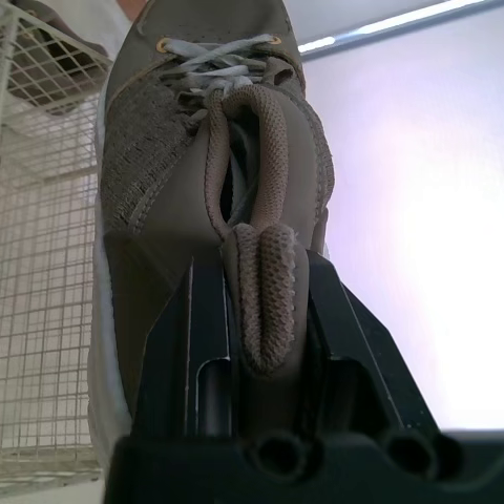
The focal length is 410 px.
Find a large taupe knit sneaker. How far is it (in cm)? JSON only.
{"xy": [212, 147], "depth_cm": 10.7}
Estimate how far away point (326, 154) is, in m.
0.116
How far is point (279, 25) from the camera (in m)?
0.169
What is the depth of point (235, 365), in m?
0.063
